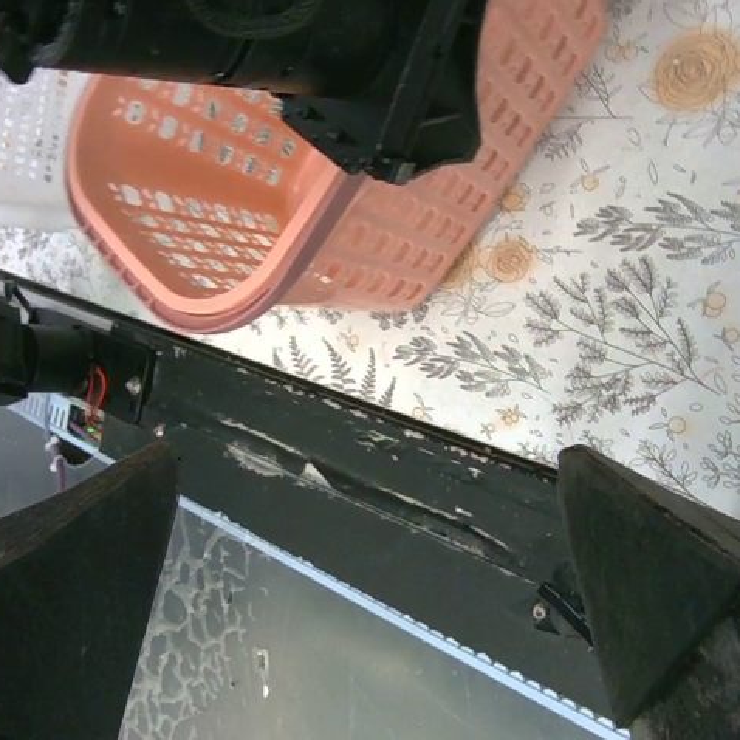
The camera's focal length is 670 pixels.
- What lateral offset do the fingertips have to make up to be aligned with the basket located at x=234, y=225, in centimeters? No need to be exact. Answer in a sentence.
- The horizontal offset in the image from the tool tip to the basket located at x=234, y=225 is 9 centimeters left.
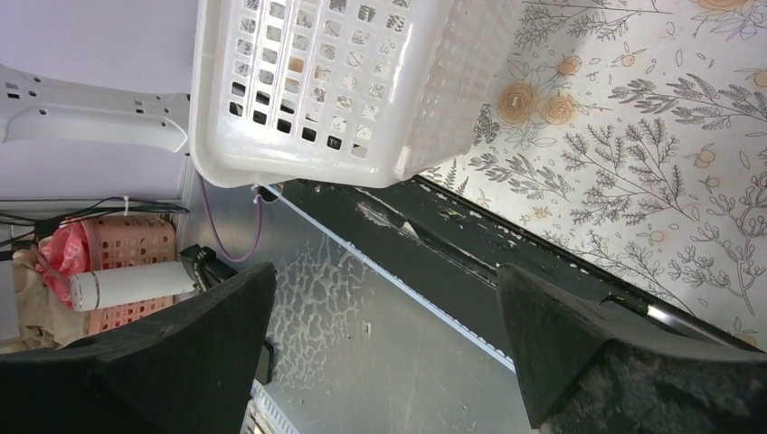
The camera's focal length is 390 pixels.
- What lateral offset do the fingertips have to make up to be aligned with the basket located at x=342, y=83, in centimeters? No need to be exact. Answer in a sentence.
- The horizontal offset in the image from the tool tip to the basket located at x=342, y=83 is 2 centimeters left.
